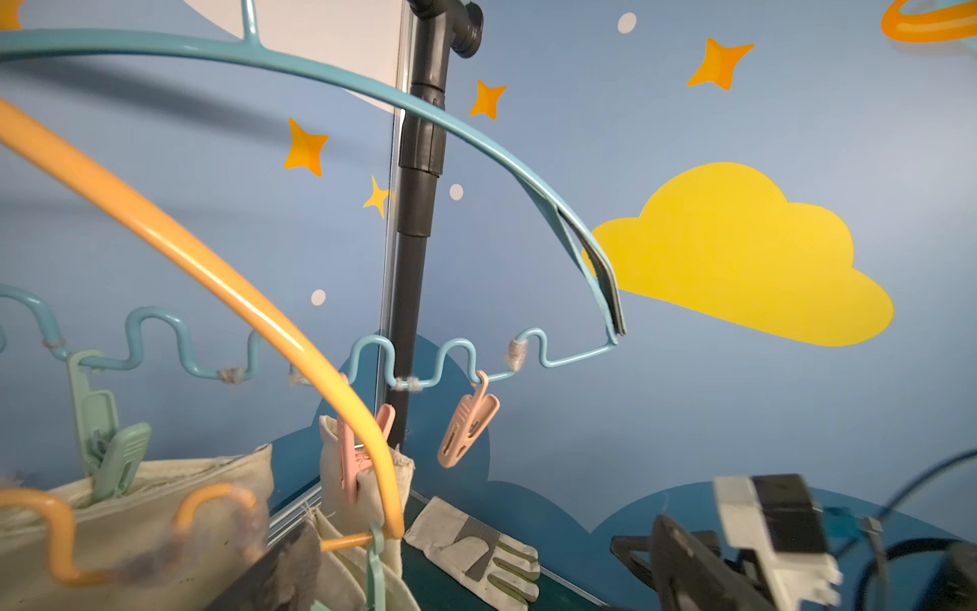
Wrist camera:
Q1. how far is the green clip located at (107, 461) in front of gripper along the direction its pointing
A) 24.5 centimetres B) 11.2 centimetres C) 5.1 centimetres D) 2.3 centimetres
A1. C)

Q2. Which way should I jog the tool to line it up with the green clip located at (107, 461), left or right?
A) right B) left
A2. B)

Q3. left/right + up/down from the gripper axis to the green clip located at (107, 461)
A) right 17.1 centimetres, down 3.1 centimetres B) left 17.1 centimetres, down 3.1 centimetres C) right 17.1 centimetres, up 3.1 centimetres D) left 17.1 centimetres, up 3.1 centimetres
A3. B)

